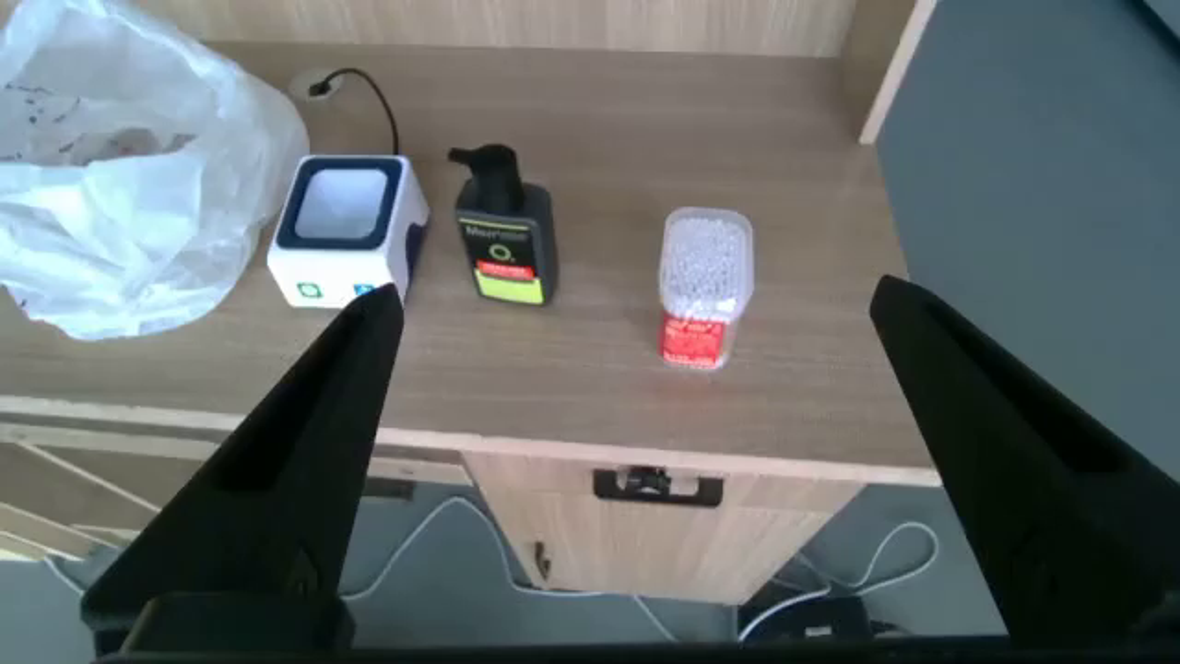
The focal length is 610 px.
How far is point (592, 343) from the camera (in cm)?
47.4
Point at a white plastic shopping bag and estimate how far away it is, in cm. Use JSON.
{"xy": [120, 176], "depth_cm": 37.5}
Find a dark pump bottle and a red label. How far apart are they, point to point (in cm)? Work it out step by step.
Dark pump bottle: pixel (498, 240), depth ≈ 41.9 cm
Red label: pixel (694, 342), depth ≈ 41.4 cm
Offset in the image plane ≈ 15.2 cm
Depth offset = 41.9 − 41.4 = 0.5 cm
Total distance = √(offset in the image plane² + depth offset²) = √(15.2² + 0.5²) = 15.2 cm
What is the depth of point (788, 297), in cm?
49.4
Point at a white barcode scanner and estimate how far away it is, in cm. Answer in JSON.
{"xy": [342, 233], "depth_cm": 45.3}
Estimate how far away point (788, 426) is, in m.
0.429
